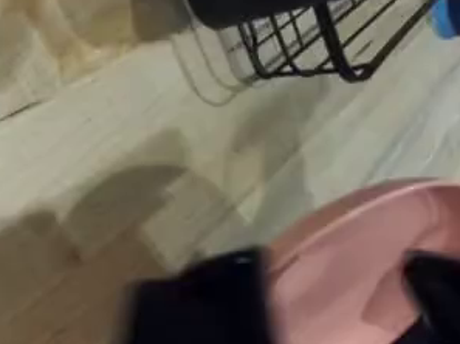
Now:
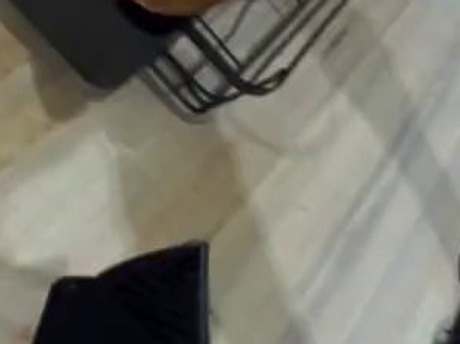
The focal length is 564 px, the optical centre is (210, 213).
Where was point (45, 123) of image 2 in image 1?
[132, 40]
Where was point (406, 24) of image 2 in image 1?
[410, 53]
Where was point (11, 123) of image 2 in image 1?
[102, 28]
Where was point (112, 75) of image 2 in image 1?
[230, 15]
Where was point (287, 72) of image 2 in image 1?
[370, 66]
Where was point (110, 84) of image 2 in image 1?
[213, 22]
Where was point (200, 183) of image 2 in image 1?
[242, 146]
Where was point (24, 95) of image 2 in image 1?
[118, 3]
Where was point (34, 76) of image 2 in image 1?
out of view
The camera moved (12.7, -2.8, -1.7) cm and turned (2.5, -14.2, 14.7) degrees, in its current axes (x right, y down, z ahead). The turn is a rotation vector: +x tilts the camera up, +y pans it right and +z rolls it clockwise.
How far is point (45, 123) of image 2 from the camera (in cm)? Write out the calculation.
In image 1: (132, 40)
Lens distortion: small
Without the rotation = (132, 40) rotated by (-2.5, 14.2, -14.7) degrees = (234, 75)
Shift in x = 234 - 45 = 189 px
Pixels from centre = 234 - 210 = 24 px
Depth = (focal length * move right - pixels from centre * move ahead) / shift = (564 * 12.7 - 24 * (-1.7)) / 189 = (7162.8 - (-40.8)) / 189 = 7203.6 / 189 = 38.1 cm
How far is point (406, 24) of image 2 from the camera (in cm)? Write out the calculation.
In image 1: (410, 53)
Lens distortion: small
Without the rotation = (410, 53) rotated by (-2.5, 14.2, -14.7) degrees = (528, -7)
Shift in x = 528 - 406 = 122 px
Pixels from centre = 528 - 210 = 318 px
Depth = (focal length * move right - pixels from centre * move ahead) / shift = (564 * 12.7 - 318 * (-1.7)) / 122 = (7162.8 - (-540.6)) / 122 = 7703.4 / 122 = 63.1 cm
